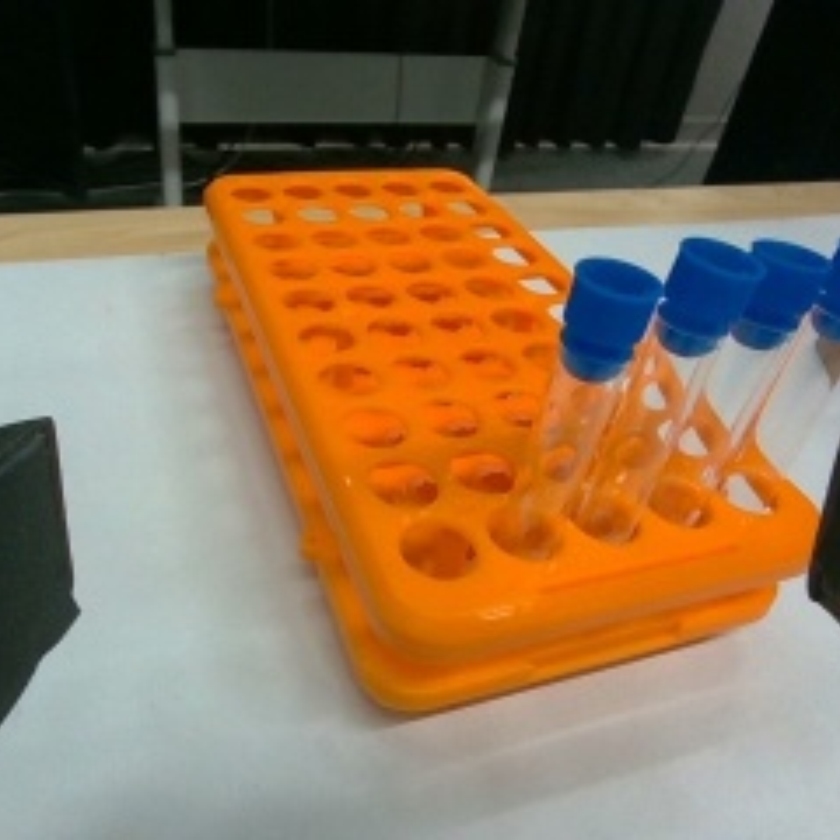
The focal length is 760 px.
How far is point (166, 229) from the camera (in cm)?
43.1
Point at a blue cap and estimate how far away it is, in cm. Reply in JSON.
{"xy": [617, 288], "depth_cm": 14.2}
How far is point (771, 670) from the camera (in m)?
0.217
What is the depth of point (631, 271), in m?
0.142
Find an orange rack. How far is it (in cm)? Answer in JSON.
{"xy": [390, 288], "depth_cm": 26.8}
